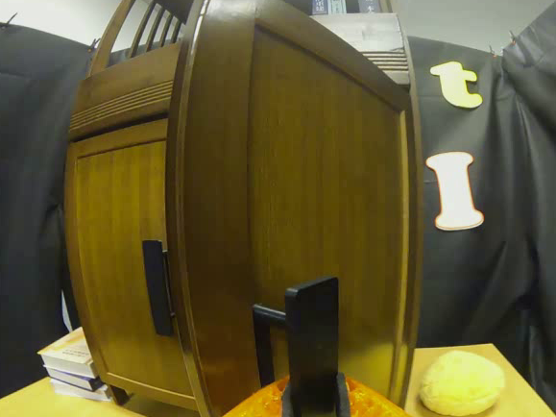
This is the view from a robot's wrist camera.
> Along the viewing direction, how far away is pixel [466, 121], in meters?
0.985 meters
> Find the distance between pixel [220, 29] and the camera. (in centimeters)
13.4 centimeters
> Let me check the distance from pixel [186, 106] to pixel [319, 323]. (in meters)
0.118 meters
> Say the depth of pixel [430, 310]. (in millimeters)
977 millimeters
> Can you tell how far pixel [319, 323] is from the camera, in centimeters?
11.3 centimeters
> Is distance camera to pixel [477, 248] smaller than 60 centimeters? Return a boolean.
false
